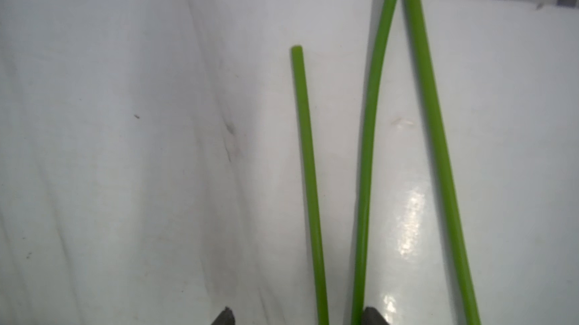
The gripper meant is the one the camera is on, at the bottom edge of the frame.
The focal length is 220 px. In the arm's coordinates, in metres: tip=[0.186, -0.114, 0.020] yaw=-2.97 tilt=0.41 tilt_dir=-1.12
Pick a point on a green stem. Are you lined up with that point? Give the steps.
Green stem: at (297, 50)
Going straight down, the gripper lands at: (300, 304)
Gap right in the picture ~ -0.003 m
Gap up in the picture ~ 0.108 m
Picture right, in the arm's axes = (cos(yaw), sin(yaw)) = (cos(-2.97), sin(-2.97)) = (-0.985, -0.171)
Picture up, in the arm's axes = (-sin(yaw), cos(yaw)) = (0.171, -0.985)
Move = gap right * picture right + gap up * picture up = -0.003 * (-0.985, -0.171) + 0.108 * (0.171, -0.985) = (0.021, -0.106) m
New position = tip + move = (0.186, -0.114) + (0.021, -0.106) = (0.207, -0.220) m
Length of the move = sqrt(0.021**2 + (-0.106)**2) = 0.108 m
Lined up (within 0.02 m)? 0.108 >= 0.02, so no
